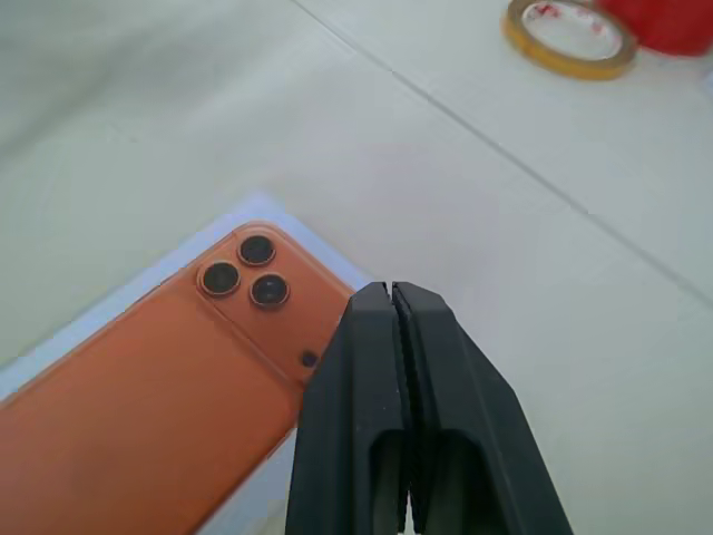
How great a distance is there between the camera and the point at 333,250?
0.699ft

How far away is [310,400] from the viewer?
2.61 inches

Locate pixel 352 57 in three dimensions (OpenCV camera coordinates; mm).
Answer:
(1, -156, 325)

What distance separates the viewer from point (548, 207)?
0.26 meters

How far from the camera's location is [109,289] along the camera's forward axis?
0.652 ft

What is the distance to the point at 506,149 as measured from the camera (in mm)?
288

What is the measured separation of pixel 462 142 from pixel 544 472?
25.9 cm

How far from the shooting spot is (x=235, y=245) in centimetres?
20.7

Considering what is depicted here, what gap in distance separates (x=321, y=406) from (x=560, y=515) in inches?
1.33

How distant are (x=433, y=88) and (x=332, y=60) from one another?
7.7cm

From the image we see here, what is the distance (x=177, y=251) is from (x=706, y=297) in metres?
0.28

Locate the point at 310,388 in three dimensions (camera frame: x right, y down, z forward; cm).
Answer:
(-0.6, 1.9, 6.9)

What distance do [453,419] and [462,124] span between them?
0.28 meters

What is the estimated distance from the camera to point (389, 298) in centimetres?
8.8

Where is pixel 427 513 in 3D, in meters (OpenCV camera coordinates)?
(0.011, 0.037, 0.065)

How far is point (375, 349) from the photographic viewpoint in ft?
0.23

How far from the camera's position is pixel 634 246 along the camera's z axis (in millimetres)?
254
